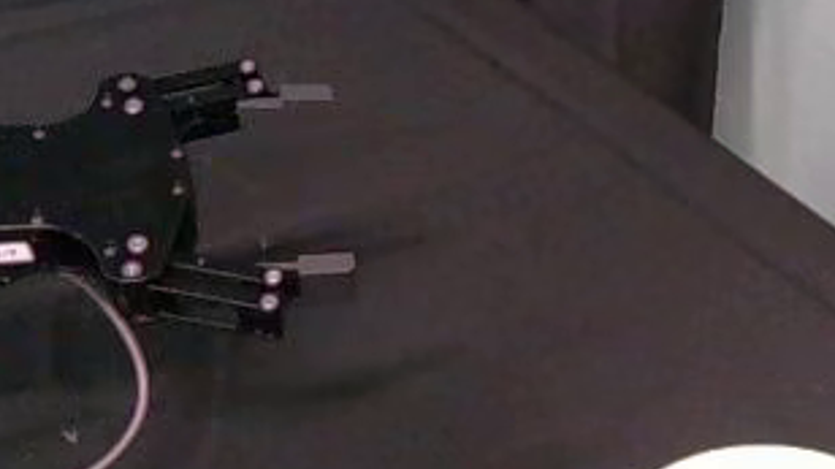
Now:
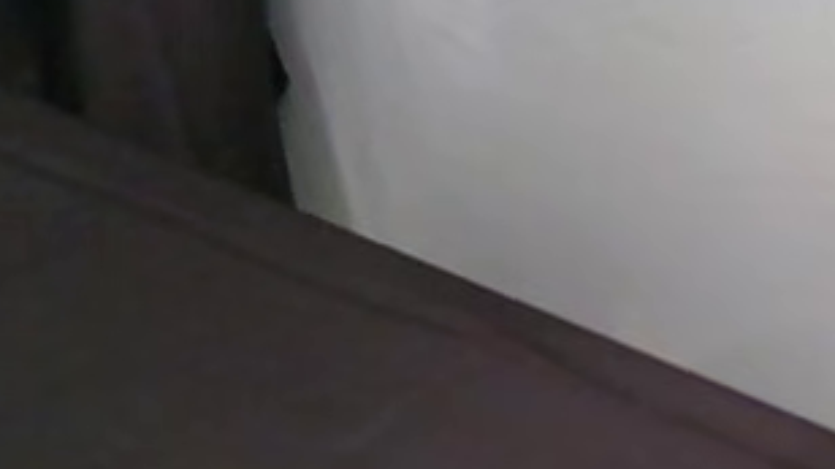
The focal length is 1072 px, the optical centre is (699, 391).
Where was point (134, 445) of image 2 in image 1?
[592, 418]
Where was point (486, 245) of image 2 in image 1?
out of view
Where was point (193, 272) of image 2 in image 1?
[651, 223]
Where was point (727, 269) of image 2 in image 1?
out of view
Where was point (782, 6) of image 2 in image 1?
out of view
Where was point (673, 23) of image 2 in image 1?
out of view
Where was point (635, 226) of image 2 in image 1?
out of view
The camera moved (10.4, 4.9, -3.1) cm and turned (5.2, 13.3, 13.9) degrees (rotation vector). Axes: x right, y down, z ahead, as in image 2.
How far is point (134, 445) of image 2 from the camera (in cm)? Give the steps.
In image 1: (592, 418)
Lens distortion: small
Corrected for the turn = (592, 418) rotated by (-5.2, -13.3, -13.9) degrees = (353, 577)
Parallax in x = 353 - 134 = 219 px
Pixels from centre = 353 - 699 = -346 px
Depth = (focal length × move right - pixels from centre × move ahead) / parallax = (1072 × 10.4 - (-346) × (-3.1)) / 219 = (11148.8 - 1072.6) / 219 = 10076.2 / 219 = 46.0 cm
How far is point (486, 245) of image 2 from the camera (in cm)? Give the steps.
In image 1: out of view, so can't triangulate
Estimated depth ≈ 97.7 cm
